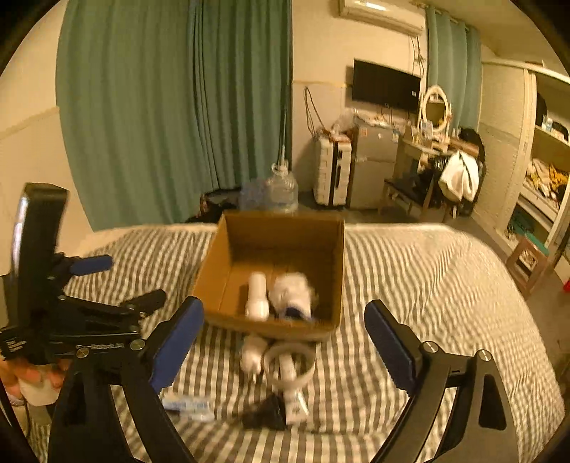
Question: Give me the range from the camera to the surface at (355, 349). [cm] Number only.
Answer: 32

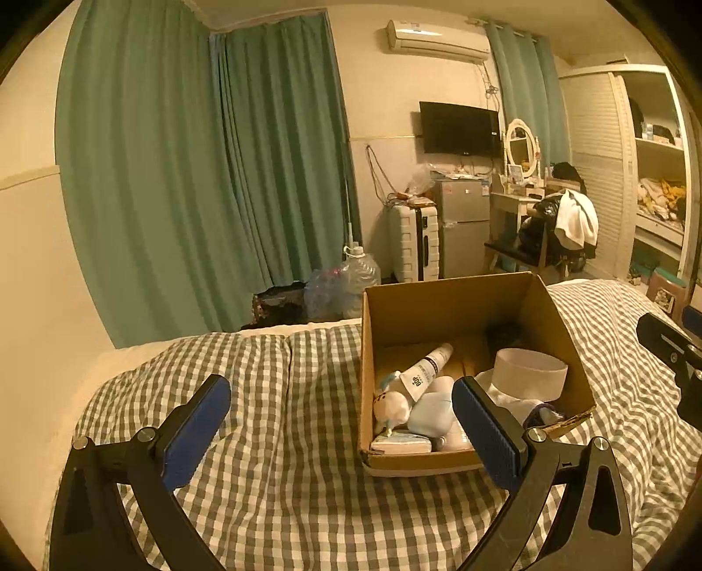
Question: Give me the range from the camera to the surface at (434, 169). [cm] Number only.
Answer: 187

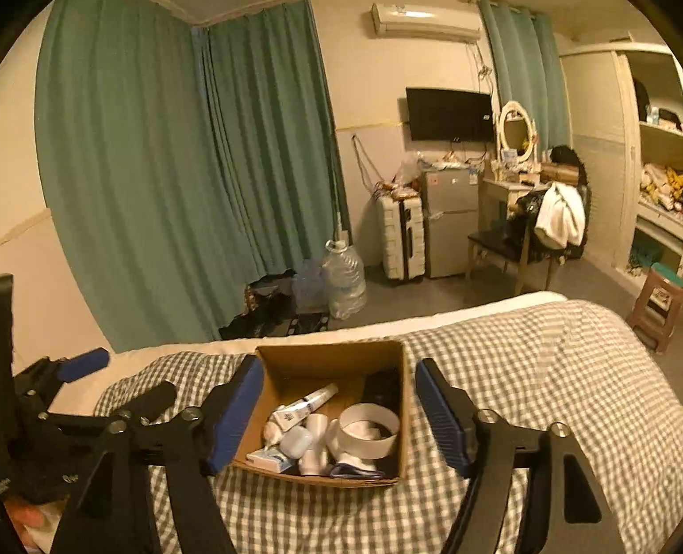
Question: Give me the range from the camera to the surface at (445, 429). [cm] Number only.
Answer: 8

